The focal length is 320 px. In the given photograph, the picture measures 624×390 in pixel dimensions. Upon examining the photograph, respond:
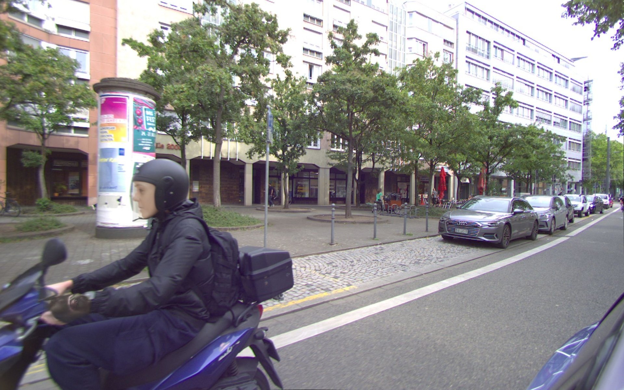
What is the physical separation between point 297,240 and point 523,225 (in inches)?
285

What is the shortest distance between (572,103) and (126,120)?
67.8 m

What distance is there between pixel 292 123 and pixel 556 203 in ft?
38.6

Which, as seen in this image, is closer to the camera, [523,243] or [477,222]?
[477,222]

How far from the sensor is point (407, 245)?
895 centimetres

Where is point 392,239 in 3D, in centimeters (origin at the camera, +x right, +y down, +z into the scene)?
(249, 138, 954)

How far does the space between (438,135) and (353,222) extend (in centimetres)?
820

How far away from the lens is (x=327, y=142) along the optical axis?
28014 millimetres

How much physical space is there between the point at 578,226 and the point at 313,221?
13123mm

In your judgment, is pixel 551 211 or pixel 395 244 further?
pixel 551 211

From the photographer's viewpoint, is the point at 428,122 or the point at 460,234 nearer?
the point at 460,234

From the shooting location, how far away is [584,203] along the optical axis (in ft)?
75.4

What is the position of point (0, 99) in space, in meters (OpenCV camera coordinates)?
(-8.20, -2.36, 8.62)

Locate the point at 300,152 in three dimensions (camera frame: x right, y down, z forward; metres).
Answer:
(-0.47, -2.50, 21.71)

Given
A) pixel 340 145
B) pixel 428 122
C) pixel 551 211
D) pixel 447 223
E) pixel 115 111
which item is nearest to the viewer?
pixel 115 111

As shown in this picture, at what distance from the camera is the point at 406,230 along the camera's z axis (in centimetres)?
1094

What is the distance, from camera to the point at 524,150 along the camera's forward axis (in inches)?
890

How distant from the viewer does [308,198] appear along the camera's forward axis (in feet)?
99.6

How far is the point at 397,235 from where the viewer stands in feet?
34.1

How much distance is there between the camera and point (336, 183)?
32.2 metres

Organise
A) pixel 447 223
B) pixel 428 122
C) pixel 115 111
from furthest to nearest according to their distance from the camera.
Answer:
pixel 428 122, pixel 447 223, pixel 115 111

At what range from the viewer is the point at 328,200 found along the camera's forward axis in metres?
28.2

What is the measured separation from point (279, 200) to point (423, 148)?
48.3 feet
